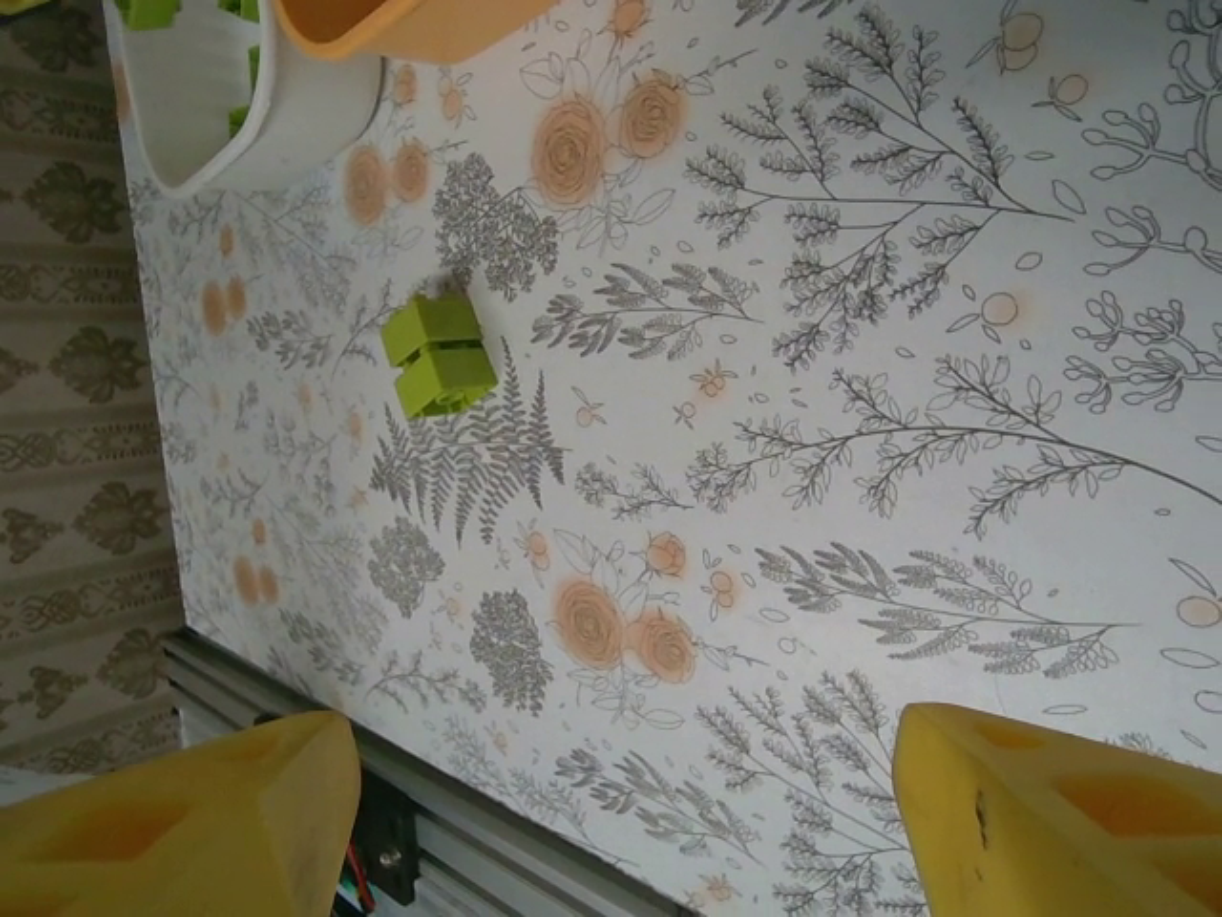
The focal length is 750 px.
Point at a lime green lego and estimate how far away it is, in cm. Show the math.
Position in the image: (430, 339)
Edges: (416, 295), (455, 411)
Apparent size = sqrt((455 - 416)^2 + (411 - 295)^2) = 122 px
Actual size ≈ 5.6 cm
Depth = focal length * actual size / apparent size = 750 * 5.6 / 122 = 34.4 cm
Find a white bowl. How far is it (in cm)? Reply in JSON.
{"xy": [188, 67], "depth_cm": 41.8}
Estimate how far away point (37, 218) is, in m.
0.628
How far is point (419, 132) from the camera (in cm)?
35.1
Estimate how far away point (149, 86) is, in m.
0.406
